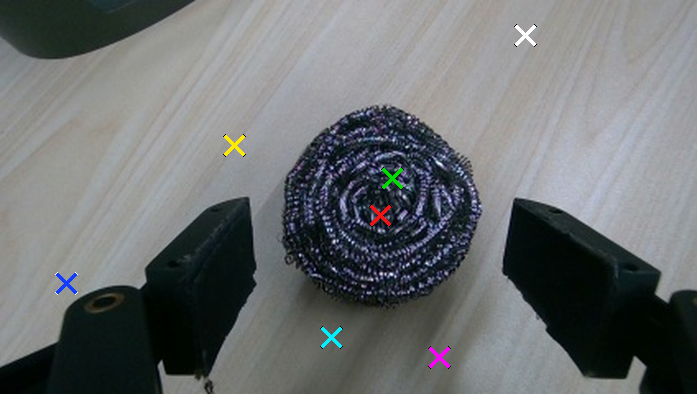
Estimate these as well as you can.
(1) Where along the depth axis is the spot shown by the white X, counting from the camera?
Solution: About 152 millimetres.
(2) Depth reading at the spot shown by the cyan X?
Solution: It's roughly 127 millimetres from the lens.
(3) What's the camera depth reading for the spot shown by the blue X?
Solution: 134 millimetres or so.
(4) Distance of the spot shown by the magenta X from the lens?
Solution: About 124 millimetres from the camera.
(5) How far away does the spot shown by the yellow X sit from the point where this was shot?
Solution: I'd say 145 millimetres.
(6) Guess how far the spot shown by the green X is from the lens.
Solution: About 97 millimetres.
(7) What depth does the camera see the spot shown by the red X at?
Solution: Depth: 95 millimetres.
